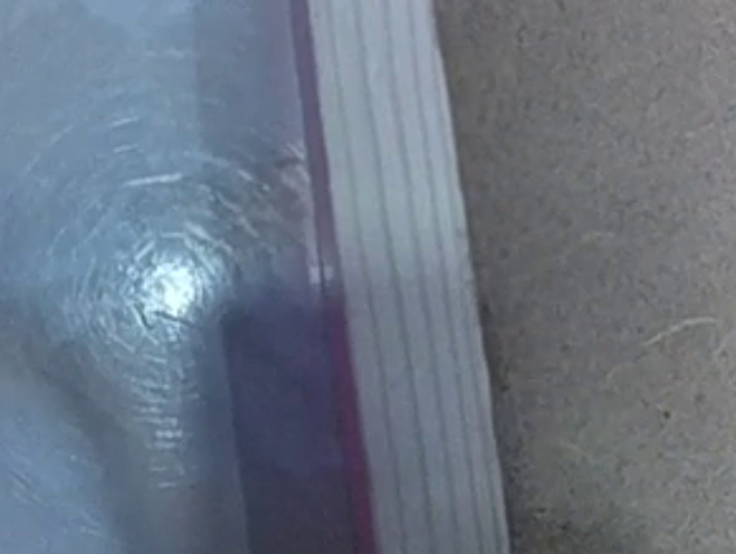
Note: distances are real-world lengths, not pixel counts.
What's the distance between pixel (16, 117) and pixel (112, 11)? 0.019m.
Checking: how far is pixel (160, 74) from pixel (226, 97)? 0.009m.
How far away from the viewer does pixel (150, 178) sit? 0.110m.
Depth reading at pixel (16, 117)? 0.108m.
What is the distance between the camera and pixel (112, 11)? 0.111m.
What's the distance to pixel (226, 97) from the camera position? 0.112m.
